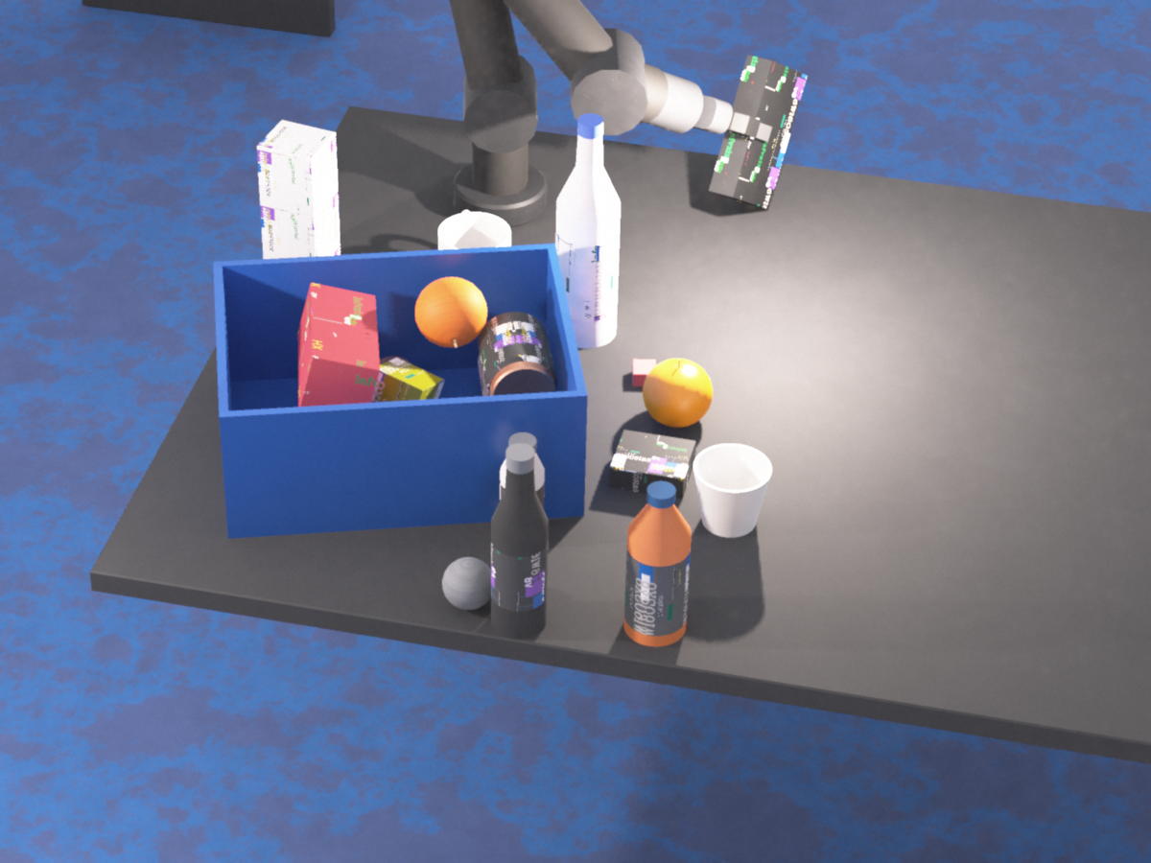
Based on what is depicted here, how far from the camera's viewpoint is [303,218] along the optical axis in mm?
3417

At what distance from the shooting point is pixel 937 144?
16.859 feet

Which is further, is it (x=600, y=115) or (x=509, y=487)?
(x=600, y=115)

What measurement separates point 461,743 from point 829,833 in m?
0.522

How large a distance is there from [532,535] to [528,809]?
0.942 m

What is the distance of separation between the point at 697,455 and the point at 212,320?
5.588 feet

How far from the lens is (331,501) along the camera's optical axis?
10.191 feet

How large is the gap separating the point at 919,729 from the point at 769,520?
0.847 meters

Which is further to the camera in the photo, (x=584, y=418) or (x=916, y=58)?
(x=916, y=58)

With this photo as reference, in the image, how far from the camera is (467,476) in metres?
3.108

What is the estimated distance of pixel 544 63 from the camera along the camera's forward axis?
5.343 m

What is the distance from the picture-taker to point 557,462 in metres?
3.112

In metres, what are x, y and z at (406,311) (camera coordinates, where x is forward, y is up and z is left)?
(3.316, 0.143, 0.200)

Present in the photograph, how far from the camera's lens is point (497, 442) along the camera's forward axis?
3084 millimetres

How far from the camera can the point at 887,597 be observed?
3062 mm

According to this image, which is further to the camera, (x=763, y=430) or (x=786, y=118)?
(x=786, y=118)

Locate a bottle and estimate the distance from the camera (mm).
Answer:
[589, 240], 3324 mm

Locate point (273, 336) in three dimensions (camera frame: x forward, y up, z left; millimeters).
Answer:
(3314, 113, 357)
